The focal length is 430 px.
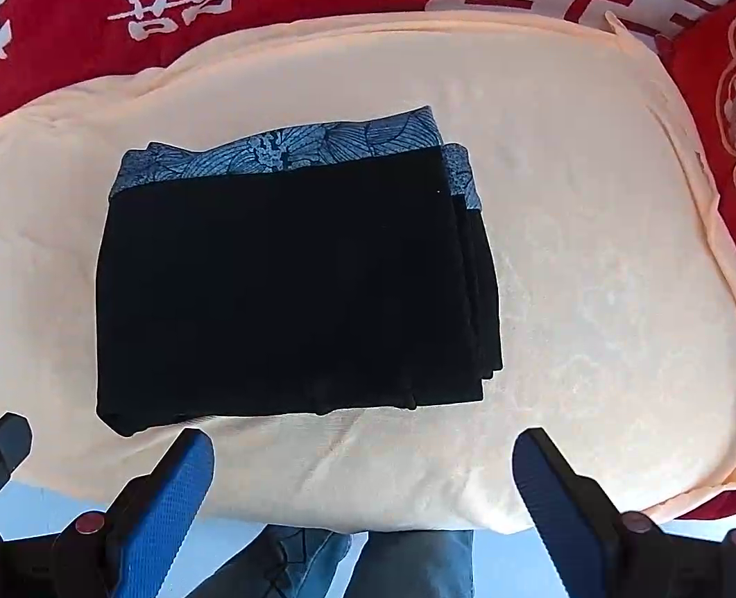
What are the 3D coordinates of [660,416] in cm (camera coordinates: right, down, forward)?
(24.7, 9.6, 28.7)

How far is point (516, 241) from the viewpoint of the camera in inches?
12.65

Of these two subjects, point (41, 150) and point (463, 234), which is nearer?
point (463, 234)

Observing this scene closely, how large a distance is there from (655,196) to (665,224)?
0.091ft

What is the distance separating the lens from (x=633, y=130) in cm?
33.7

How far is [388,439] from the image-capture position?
1.004 feet

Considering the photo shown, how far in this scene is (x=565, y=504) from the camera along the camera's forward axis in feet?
0.25

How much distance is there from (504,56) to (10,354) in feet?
2.00

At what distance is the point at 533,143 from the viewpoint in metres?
0.34

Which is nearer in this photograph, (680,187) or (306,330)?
(306,330)

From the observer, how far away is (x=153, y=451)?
0.32 meters

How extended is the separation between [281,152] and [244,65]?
192mm

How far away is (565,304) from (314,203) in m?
0.20

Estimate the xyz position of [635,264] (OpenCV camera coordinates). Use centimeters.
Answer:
(22.8, -3.2, 31.1)

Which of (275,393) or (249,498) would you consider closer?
(275,393)

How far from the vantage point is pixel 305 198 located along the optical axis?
10.37 inches

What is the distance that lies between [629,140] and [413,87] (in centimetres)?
21.6

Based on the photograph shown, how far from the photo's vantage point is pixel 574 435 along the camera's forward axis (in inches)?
11.53

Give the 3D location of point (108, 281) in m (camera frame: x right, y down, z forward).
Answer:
(-0.185, -0.014, 0.263)

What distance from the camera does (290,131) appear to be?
0.904 feet

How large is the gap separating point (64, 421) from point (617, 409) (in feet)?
1.66
